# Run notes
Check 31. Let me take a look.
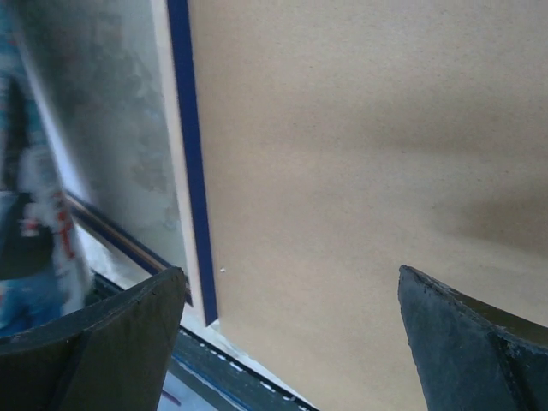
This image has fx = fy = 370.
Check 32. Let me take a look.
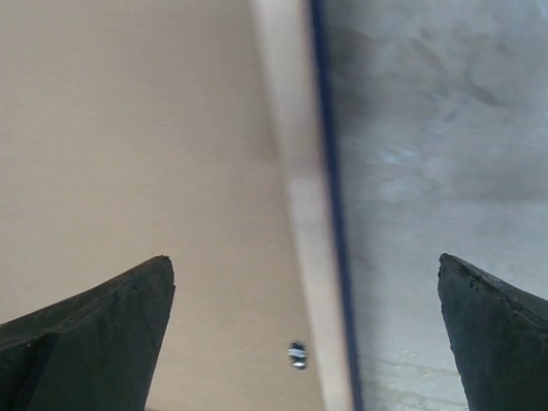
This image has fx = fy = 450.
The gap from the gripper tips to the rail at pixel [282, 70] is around 6.9 cm.
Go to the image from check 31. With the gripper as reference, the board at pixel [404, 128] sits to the right.
